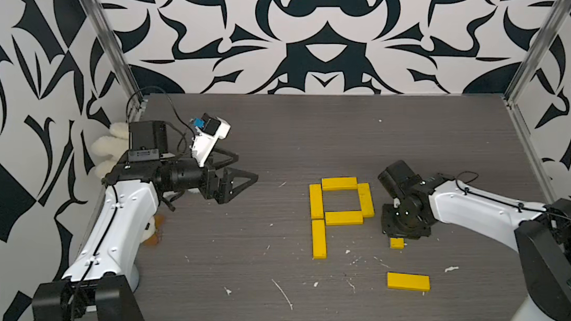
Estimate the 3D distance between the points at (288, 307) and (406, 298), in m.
0.253
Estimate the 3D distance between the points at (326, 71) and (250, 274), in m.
0.622
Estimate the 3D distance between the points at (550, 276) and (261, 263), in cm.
60.2
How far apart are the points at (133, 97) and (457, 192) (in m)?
1.018
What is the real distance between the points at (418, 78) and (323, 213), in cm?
54.4
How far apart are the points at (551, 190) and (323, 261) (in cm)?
66.8
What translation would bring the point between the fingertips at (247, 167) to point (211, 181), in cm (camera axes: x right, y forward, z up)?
-5.1, -8.6, -1.8
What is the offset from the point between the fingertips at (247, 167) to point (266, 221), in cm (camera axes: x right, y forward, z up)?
2.3, 16.5, -14.5
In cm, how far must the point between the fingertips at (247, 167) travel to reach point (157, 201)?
22.4
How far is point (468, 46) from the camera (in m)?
1.148
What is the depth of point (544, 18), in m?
1.067
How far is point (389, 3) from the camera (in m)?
1.042
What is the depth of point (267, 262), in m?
0.907
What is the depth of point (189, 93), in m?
1.255
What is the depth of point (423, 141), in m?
1.149
